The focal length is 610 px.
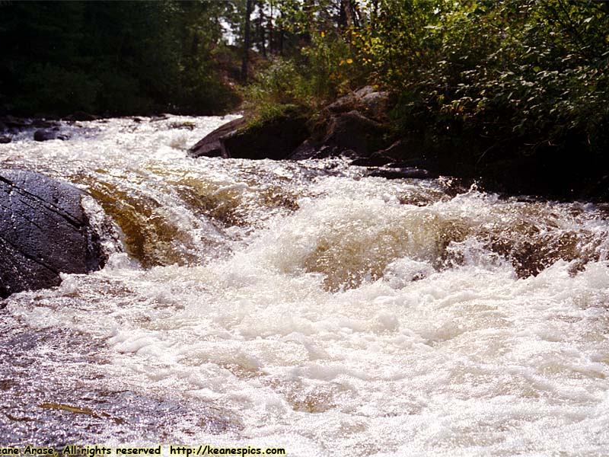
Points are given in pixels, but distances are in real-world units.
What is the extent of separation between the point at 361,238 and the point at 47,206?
303 centimetres

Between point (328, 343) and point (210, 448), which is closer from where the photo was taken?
point (210, 448)

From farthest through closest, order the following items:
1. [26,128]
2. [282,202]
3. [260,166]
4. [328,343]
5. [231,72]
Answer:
1. [231,72]
2. [26,128]
3. [260,166]
4. [282,202]
5. [328,343]

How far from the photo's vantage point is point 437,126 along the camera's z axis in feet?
28.9

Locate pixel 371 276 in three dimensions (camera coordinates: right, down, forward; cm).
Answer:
(59, 43, 539)

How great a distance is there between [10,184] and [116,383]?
347 centimetres

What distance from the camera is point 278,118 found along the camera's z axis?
10.5 meters

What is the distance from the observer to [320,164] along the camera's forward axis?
355 inches

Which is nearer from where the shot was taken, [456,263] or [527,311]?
[527,311]

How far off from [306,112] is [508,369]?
7889 millimetres

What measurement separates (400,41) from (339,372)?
7.15m

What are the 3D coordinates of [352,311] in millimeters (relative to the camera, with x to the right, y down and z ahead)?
(355, 616, 4536)

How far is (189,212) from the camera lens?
6800 millimetres

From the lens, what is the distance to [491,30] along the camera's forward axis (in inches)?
320

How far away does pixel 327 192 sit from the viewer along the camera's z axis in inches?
297

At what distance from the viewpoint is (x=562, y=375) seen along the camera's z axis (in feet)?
10.6

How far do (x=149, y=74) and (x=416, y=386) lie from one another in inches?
861

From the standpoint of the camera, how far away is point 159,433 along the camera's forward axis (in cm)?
268

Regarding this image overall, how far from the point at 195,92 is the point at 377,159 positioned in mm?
17198

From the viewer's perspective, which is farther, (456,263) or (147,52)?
(147,52)

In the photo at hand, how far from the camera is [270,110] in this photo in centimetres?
1057

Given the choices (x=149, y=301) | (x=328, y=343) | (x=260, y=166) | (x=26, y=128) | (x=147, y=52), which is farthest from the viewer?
(x=147, y=52)

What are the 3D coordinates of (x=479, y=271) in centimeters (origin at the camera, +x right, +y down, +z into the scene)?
(156, 38, 537)
